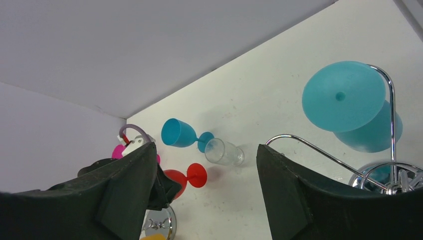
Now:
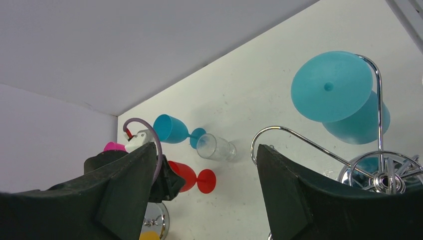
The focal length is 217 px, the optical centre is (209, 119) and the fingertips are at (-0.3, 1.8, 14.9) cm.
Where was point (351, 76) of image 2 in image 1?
[364, 87]
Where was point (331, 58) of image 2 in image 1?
[343, 68]
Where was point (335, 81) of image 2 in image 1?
[347, 91]
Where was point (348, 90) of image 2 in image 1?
[361, 101]
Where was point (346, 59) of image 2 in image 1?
[358, 70]
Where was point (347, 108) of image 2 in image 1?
[360, 118]
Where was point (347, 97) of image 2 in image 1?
[359, 107]
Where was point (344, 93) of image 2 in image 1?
[356, 103]
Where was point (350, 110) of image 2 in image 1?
[362, 120]
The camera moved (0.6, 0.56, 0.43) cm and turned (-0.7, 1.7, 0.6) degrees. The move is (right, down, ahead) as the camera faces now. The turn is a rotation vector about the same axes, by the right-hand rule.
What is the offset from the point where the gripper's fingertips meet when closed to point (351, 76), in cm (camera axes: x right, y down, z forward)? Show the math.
In image 1: (364, 87)
Lens distortion: small
Corrected for the turn = (364, 87) rotated by (0.7, -1.7, -0.6) degrees = (354, 83)
Shift in y = 83 - 76 = 7 px, too small to triangulate
Depth ≈ 20.7 cm
Right of the camera ≈ 13.7 cm
Down from the camera ≈ -4.1 cm
Offset = (right, down, depth) - fingertips = (13.7, -4.1, 20.7) - (-0.3, 1.8, 14.9) = (14.0, -5.9, 5.8) cm
Would the fingertips close on that exact spot? no
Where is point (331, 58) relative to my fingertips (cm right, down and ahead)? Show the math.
In image 1: (343, 68)
Lens distortion: small
Corrected for the turn = (343, 68) rotated by (0.7, -1.7, -0.6) degrees = (334, 65)
Shift in y = 65 - 58 = 7 px, too small to triangulate
Depth ≈ 22.2 cm
Right of the camera = (x - centre x) × depth / focal length = (331 - 209) × 22.2 / 217 = 12.5 cm
Down from the camera = (y - centre y) × depth / focal length = (58 - 119) × 22.2 / 217 = -6.2 cm
Offset = (right, down, depth) - fingertips = (12.5, -6.2, 22.2) - (-0.3, 1.8, 14.9) = (12.8, -8.0, 7.3) cm
Would the fingertips close on that exact spot? no
